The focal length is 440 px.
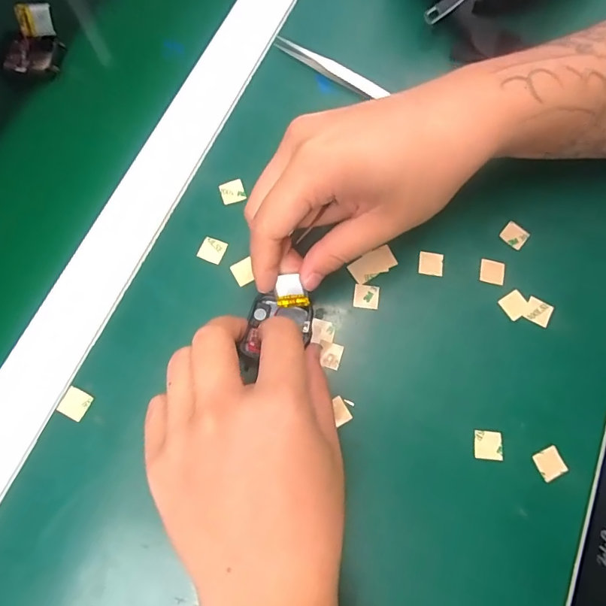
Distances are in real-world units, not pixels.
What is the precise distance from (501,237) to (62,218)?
34.8 cm

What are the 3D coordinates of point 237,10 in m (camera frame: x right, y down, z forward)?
(-0.051, -0.231, 0.344)

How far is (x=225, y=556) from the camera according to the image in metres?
0.174

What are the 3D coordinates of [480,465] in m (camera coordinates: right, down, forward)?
(0.101, 0.092, 0.247)

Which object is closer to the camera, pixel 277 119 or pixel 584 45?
pixel 584 45

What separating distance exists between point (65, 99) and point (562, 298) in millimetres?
398

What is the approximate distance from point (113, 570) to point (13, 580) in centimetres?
4.9

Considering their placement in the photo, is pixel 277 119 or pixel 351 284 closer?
pixel 351 284

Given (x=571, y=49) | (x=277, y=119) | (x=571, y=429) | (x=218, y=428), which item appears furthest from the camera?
(x=277, y=119)

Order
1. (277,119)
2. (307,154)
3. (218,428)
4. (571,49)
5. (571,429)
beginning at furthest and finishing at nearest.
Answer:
(277,119) > (571,429) > (571,49) > (307,154) > (218,428)

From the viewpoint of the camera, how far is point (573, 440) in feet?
0.834

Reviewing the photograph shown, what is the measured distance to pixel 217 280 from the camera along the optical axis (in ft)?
0.917

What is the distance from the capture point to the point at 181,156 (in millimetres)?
302

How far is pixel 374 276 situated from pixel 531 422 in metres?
0.126

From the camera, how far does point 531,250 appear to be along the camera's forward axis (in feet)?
0.943

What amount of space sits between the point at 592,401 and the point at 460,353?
83 millimetres

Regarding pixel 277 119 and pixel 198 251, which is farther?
pixel 277 119

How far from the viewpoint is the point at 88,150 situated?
0.372 meters

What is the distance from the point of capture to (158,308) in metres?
0.275

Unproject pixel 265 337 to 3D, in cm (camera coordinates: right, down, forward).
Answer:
(-1.7, 1.6, 20.3)

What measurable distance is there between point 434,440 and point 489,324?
81mm

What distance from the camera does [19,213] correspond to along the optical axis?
13.93 inches

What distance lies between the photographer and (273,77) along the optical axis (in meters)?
0.319
